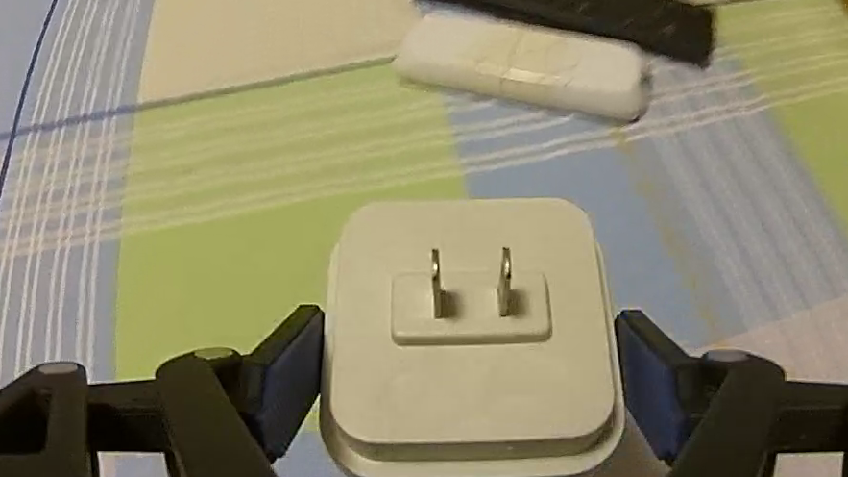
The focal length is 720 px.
Operator: If this photo were flipped top-to-bottom, on which side would the black remote located at (562, 1) appear, right or left?
[1] left
[2] right
Robot: 2
Operator: A shout from the camera bounces off each object. Which of the black remote located at (562, 1) or the white plug adapter located at (470, 342) sends its echo back slower?
[1] the black remote
[2] the white plug adapter
Robot: 1
